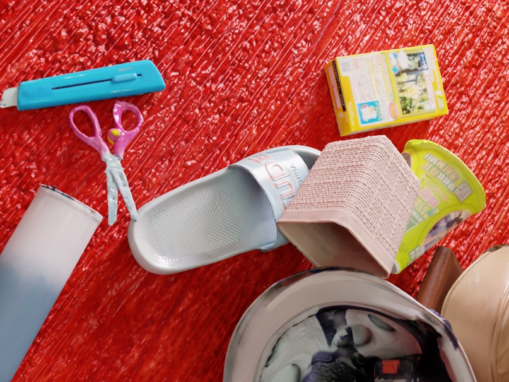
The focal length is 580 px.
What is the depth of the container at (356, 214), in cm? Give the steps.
Edges: (372, 136), (328, 266)
Physical span: about 13.3 cm
Apparent span = sqrt((372 - 328)^2 + (266 - 136)^2) = 137 px
Depth = focal length * physical span / apparent span = 580 * 13.3 / 137 = 56.3 cm
